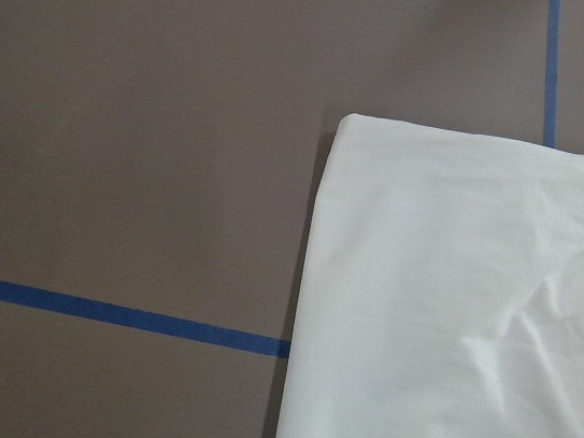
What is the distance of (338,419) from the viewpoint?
0.286 m

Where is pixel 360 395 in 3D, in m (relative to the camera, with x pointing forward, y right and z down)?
(0.292, 0.040, 0.102)

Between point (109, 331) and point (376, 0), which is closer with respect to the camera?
point (109, 331)

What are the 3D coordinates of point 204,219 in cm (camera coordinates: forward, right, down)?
(29.7, -5.2, 0.0)

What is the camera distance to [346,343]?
297 millimetres

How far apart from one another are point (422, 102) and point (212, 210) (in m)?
0.169

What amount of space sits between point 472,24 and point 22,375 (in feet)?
1.251

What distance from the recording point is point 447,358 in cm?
31.3

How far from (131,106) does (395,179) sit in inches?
6.87

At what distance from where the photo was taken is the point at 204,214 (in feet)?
0.976

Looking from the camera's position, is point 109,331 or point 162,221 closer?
point 109,331

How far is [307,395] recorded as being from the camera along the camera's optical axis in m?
0.284

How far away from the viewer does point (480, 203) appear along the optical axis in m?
0.345

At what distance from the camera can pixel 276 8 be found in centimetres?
34.4

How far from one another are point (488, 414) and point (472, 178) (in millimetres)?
153

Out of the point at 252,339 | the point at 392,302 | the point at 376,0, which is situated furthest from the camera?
the point at 376,0

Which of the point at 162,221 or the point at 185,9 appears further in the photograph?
the point at 185,9

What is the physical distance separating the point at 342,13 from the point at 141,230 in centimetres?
20.8

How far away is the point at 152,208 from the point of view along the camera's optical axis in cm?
29.1

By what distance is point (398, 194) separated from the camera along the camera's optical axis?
33.3cm

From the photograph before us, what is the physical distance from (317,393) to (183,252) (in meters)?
0.111

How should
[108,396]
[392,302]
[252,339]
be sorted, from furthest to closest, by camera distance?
1. [392,302]
2. [252,339]
3. [108,396]

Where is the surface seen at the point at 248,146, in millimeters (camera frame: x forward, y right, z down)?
(315, -27, -46)
